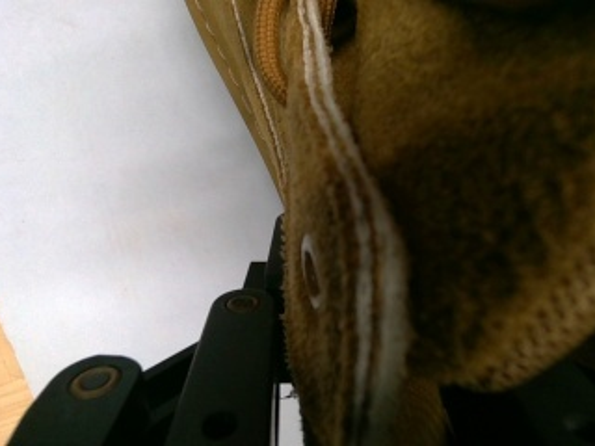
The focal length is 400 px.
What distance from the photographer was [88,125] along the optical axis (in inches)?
6.88

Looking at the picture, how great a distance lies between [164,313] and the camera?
0.615ft

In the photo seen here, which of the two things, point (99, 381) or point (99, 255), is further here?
point (99, 255)

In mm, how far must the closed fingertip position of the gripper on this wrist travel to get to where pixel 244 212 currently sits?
81

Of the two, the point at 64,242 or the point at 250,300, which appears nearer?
the point at 250,300

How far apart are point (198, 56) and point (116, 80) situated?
36mm

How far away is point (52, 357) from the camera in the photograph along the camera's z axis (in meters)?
0.189

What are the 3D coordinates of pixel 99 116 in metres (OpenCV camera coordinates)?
(-0.085, -0.046, 0.174)

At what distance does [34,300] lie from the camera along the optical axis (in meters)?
0.185

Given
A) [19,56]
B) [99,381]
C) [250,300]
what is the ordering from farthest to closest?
[19,56] → [250,300] → [99,381]

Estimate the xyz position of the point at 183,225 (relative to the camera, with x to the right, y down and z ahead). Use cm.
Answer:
(-5.1, 0.1, 18.3)

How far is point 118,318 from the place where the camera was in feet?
0.615

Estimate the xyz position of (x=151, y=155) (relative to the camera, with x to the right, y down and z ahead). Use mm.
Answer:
(-64, -30, 178)

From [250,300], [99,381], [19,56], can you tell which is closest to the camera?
[99,381]

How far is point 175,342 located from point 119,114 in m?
0.106

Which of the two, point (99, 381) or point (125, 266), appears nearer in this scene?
point (99, 381)

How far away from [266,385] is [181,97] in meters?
0.144

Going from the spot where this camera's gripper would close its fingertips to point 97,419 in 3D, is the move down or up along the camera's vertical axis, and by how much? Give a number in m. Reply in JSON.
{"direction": "down", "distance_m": 0.022}

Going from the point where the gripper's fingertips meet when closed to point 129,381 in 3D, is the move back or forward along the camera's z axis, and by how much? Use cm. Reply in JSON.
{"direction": "back", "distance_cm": 4.6}

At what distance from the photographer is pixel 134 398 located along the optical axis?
0.065m

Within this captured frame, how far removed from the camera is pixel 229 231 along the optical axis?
183mm

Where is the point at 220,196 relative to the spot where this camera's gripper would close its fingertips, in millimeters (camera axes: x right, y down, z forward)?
(-49, -18, 69)

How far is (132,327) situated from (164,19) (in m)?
0.137

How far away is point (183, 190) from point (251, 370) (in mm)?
127

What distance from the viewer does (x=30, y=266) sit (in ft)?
0.600

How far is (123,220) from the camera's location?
7.14 inches

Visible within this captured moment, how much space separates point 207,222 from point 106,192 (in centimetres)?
4.5
